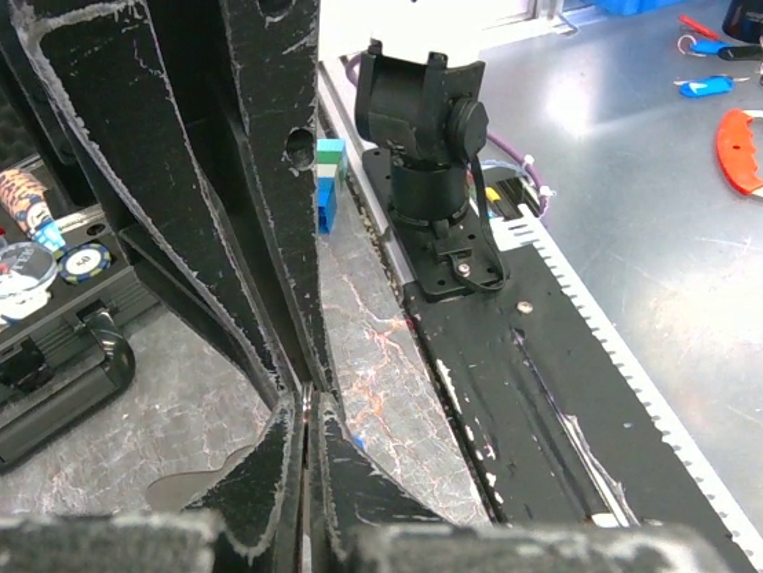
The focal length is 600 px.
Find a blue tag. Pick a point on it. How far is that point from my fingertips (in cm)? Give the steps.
Where the fingertips would meet: at (307, 407), depth ≈ 14.9 cm
Blue tag: at (712, 86), depth ≈ 57.4 cm
Ahead = object depth - fingertip depth = 57.4 - 14.9 = 42.5 cm
Right of the fingertips ≈ 38.9 cm
Down from the fingertips ≈ -25.8 cm
Total distance = sqrt(ahead^2 + right^2 + down^2) = sqrt(42.5^2 + 38.9^2 + (-25.8)^2) = 63.1 cm
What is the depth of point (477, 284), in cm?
44.9
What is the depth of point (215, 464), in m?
0.395
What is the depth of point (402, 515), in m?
0.076
